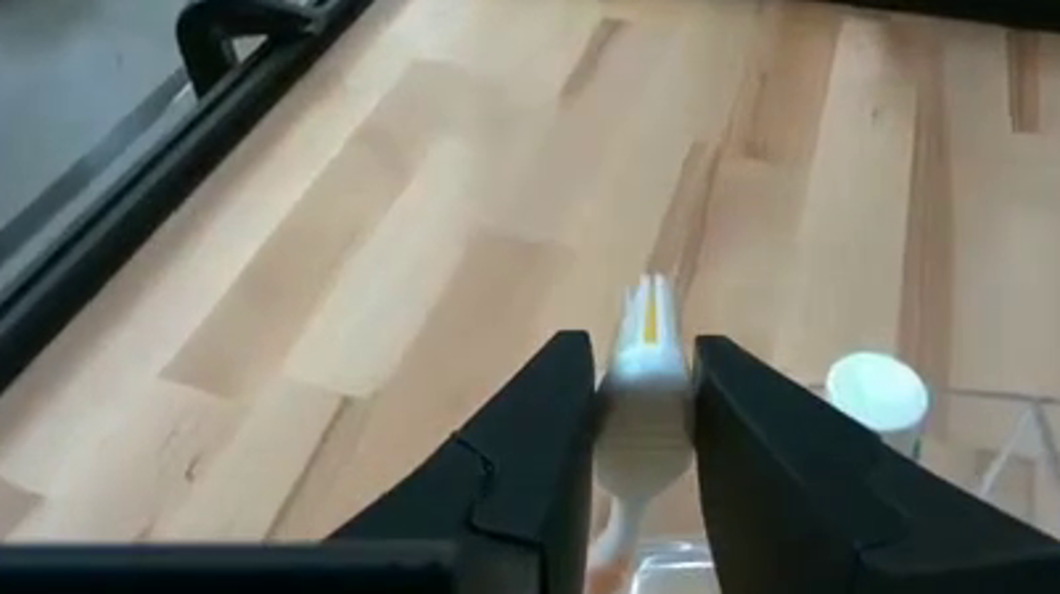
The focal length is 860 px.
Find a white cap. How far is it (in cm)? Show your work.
Pixel: (876, 386)
Endpoints: (836, 365), (921, 418)
Size in pixels = √((921 - 836)² + (418 - 365)²) = 100 px
Physical size ≈ 2.2 cm
Distance from the camera = focal length × physical size / size in pixels = 860 × 2.2 / 100 = 18.9 cm
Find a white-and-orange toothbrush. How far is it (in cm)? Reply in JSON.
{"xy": [646, 452], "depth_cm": 10.4}
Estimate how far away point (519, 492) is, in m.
0.07
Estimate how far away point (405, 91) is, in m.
0.45
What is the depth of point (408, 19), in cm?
49.9
